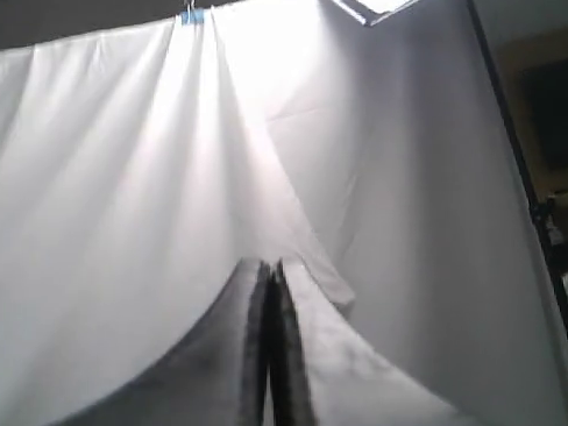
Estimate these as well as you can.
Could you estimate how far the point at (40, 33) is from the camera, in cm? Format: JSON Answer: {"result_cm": 327}
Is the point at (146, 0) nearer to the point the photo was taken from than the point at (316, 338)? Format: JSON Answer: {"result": false}
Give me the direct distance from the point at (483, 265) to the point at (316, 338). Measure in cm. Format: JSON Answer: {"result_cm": 117}
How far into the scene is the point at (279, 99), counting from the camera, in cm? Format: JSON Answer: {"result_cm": 123}
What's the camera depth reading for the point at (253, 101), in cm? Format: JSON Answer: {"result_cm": 122}
